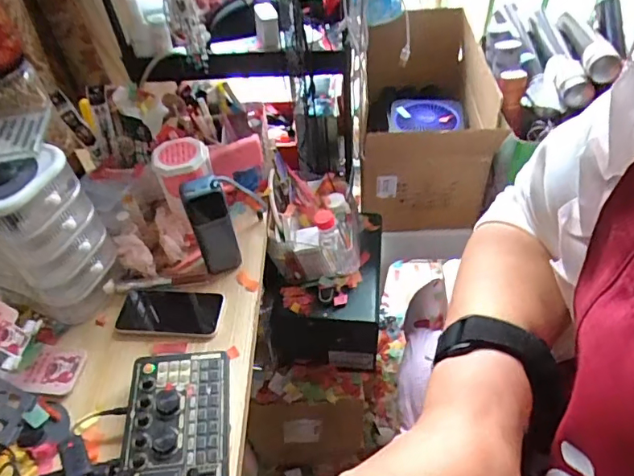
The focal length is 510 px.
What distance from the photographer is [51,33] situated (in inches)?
41.92

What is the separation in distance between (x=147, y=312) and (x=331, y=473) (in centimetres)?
59.2

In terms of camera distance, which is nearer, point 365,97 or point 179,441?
point 179,441

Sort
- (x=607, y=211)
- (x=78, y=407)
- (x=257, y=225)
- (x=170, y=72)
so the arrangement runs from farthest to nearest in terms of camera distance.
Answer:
(x=170, y=72)
(x=257, y=225)
(x=78, y=407)
(x=607, y=211)

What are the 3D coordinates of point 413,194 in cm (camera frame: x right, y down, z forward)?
(19.9, -9.1, 104.6)

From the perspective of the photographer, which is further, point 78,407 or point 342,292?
point 342,292

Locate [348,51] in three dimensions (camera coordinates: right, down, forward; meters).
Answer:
(0.054, -0.316, 0.856)

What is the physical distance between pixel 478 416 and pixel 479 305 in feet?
0.286

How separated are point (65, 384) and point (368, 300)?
1.580 feet

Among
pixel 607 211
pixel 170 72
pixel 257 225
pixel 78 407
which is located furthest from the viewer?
pixel 170 72

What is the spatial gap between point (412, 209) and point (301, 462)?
66.1 centimetres

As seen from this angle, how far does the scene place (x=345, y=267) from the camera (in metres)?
0.892

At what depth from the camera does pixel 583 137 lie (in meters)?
0.275

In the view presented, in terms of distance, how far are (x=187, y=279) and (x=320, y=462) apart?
704 mm

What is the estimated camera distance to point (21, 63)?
0.698 meters

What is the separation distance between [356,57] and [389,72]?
288mm

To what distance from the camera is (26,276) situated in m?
0.652

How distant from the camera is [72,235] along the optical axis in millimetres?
654

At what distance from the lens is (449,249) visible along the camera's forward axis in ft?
3.809

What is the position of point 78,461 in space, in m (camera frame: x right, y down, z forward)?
(-0.257, 0.240, 0.545)

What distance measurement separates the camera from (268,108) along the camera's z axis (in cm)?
121.2

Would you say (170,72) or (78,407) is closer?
(78,407)

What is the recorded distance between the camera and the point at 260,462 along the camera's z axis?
1.187 m
